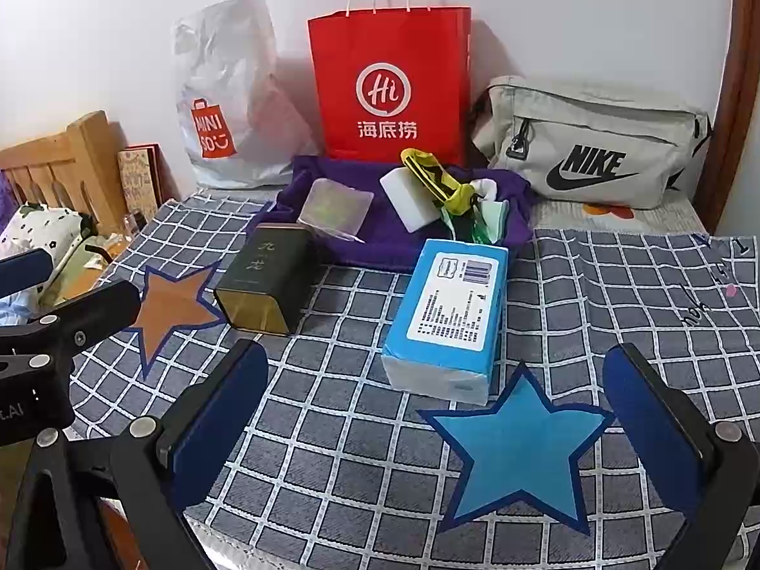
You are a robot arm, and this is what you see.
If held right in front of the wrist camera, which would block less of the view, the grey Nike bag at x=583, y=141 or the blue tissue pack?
the blue tissue pack
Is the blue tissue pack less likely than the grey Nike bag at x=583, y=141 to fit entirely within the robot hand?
no
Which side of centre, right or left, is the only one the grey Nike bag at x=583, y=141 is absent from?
left
